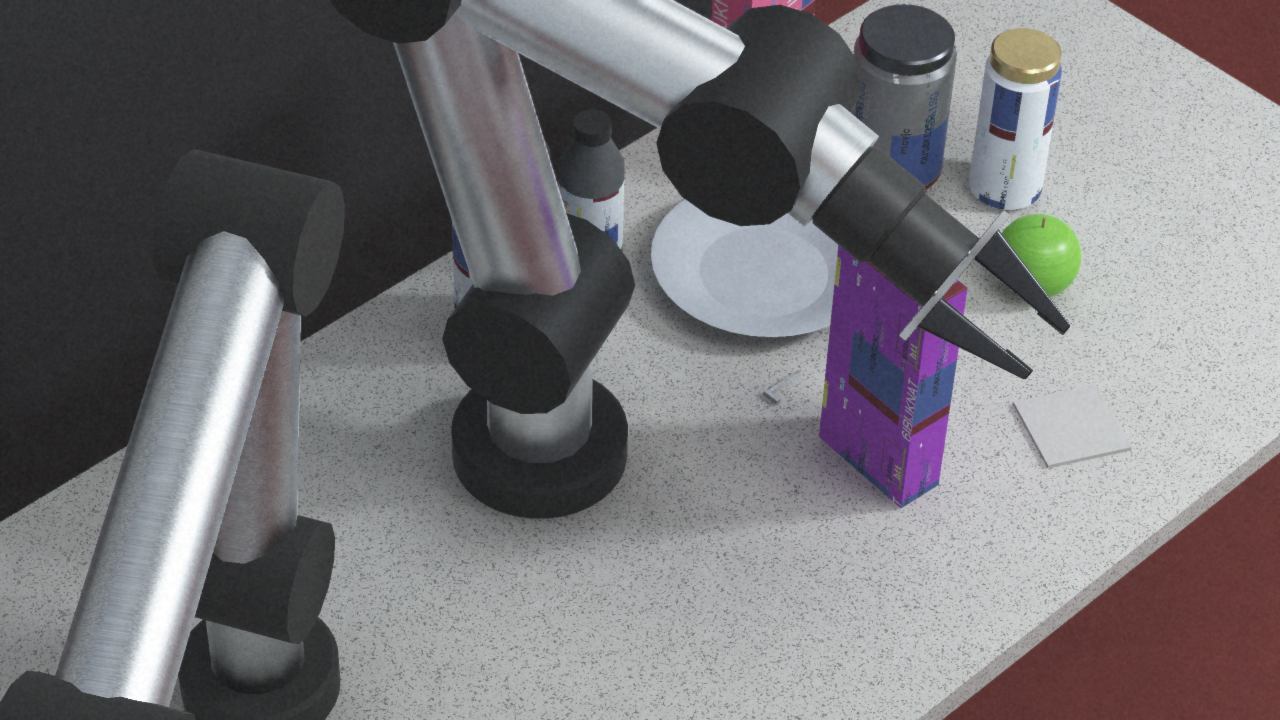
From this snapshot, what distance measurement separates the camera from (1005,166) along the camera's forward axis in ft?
7.803

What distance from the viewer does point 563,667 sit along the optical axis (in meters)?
2.068

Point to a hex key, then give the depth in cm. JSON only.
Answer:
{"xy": [779, 386], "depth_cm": 226.4}

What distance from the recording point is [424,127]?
1976 millimetres

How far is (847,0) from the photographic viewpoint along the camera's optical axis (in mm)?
3652

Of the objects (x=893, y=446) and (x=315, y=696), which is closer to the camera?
(x=315, y=696)

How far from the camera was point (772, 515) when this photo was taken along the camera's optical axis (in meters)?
2.174

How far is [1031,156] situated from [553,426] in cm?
50.5

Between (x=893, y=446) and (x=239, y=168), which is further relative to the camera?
(x=893, y=446)

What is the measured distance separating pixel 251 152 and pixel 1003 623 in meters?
0.897

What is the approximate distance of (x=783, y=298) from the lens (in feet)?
7.654

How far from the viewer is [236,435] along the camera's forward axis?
1.697 meters

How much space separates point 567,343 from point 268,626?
0.299 meters

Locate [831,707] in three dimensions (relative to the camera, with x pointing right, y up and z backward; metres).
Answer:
(0.136, -0.247, -2.048)

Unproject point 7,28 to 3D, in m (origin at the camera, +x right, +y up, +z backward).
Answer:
(-0.512, 0.268, -2.330)

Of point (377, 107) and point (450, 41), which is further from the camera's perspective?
point (377, 107)

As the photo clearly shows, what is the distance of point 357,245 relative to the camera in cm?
282.0

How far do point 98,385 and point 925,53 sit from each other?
0.846m

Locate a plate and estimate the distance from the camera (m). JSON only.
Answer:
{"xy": [746, 272], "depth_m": 2.353}
